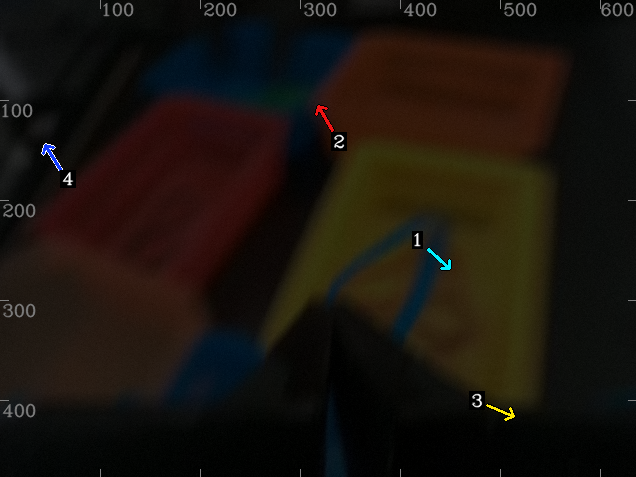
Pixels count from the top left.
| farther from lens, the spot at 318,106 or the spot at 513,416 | The spot at 318,106. |
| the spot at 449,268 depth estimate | 280 millimeters. |
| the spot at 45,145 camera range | 390 millimeters. |
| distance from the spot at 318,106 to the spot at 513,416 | 299 millimeters. |
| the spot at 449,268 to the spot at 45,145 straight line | 376 millimeters. |
